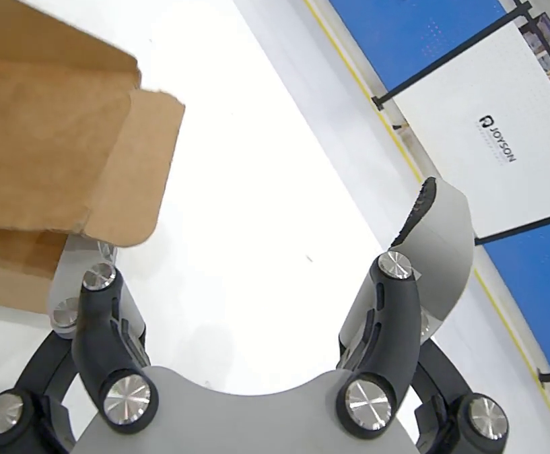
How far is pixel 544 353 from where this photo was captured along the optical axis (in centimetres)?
284.3

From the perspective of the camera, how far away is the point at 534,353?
281.1 cm

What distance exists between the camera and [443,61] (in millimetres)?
2224

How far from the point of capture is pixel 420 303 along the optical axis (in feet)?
0.309

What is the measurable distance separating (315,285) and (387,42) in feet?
8.382

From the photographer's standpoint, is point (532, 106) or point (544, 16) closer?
point (532, 106)

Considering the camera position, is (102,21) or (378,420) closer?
(378,420)

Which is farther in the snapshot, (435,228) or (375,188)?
(375,188)

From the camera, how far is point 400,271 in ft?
0.291

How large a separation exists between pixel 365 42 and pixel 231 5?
7.770 ft

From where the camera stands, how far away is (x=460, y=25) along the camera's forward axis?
6.768ft

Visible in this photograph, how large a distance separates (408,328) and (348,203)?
37.8 cm

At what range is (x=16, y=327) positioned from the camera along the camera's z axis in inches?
7.02

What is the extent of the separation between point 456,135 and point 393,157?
0.575 m

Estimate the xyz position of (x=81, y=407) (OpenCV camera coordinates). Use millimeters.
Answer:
(-106, 98, 187)

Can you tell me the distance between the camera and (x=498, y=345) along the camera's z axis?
2.401 m

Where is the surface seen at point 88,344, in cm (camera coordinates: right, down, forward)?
(-4.2, 2.6, 7.5)
